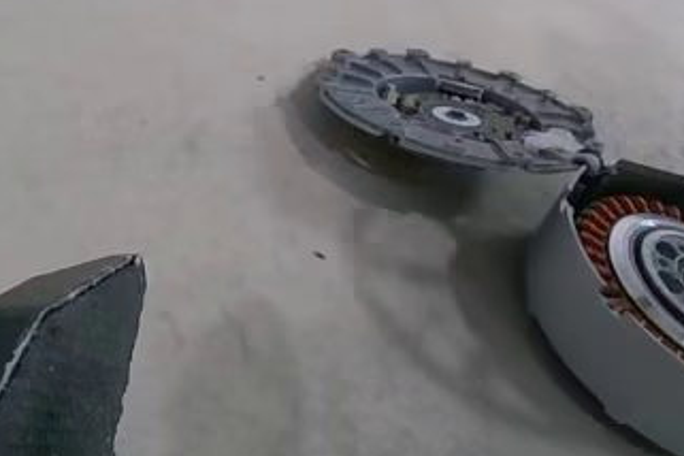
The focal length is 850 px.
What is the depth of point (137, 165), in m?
0.191
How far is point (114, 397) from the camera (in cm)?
9.9
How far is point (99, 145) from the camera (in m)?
0.191
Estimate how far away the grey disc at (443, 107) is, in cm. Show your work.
Physical size ≈ 7.7 cm
Endpoints: (323, 76), (599, 149)
Apparent size = sqrt((599 - 323)^2 + (149 - 76)^2) = 285 px
Depth = focal length * physical size / apparent size = 850 * 7.7 / 285 = 23.0 cm
